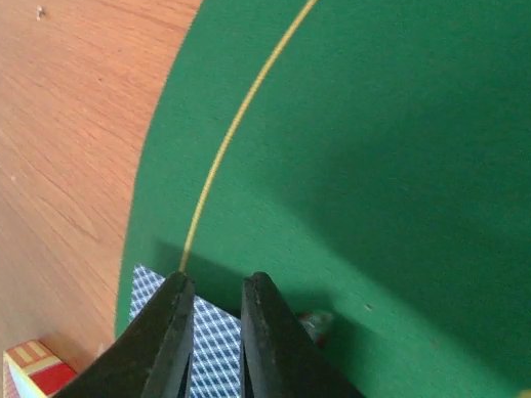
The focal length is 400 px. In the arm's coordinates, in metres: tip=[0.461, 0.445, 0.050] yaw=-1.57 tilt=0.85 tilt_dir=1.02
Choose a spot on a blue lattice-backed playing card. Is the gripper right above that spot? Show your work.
Blue lattice-backed playing card: pixel (214, 371)
Where the gripper would land: (287, 267)
Offset right in the image ~ -0.019 m
Offset up in the image ~ -0.035 m
Image right, in the arm's axes = (cos(yaw), sin(yaw)) = (cos(-1.57), sin(-1.57)) = (0.001, -1.000)
Image up, in the arm's axes = (-sin(yaw), cos(yaw)) = (1.000, 0.001)
Move = offset right * image right + offset up * image up = -0.019 * (0.001, -1.000) + (-0.035) * (1.000, 0.001) = (-0.035, 0.019) m
New position = tip + move = (0.461, 0.445) + (-0.035, 0.019) = (0.426, 0.464) m
Distance to move = sqrt((-0.035)**2 + 0.019**2) = 0.040 m
Lined up (within 0.02 m)? 0.040 >= 0.02, so no
